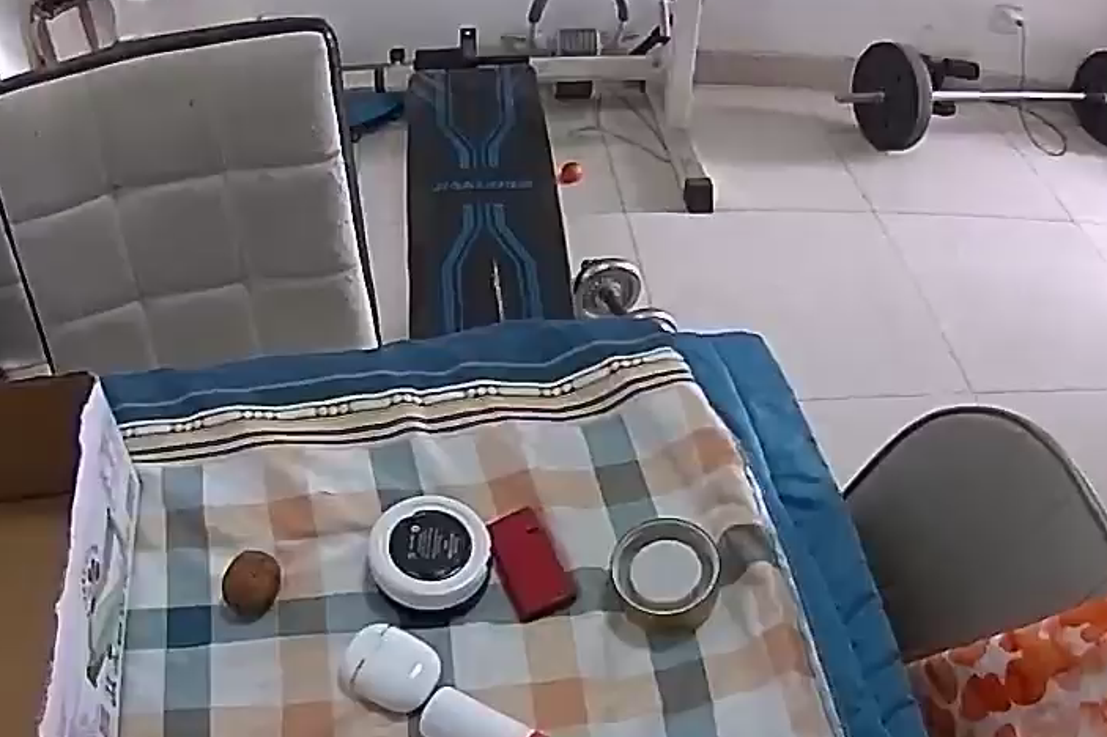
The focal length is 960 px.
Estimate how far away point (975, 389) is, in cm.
186.3
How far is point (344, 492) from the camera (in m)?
0.683
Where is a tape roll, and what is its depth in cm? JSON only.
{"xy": [666, 575], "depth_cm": 63.5}
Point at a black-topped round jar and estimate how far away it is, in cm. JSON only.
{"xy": [430, 547], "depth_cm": 63.6}
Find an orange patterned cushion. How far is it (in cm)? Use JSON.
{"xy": [1079, 709], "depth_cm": 51.6}
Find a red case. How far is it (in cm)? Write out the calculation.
Location: (533, 562)
Opposite edges: (504, 514), (555, 615)
Size in the image = √((555 − 504)² + (615 − 514)²) = 113 px
Actual size ≈ 8.0 cm
Depth = focal length × actual size / size in the image = 960 × 8.0 / 113 = 68.0 cm
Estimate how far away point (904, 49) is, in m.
2.215
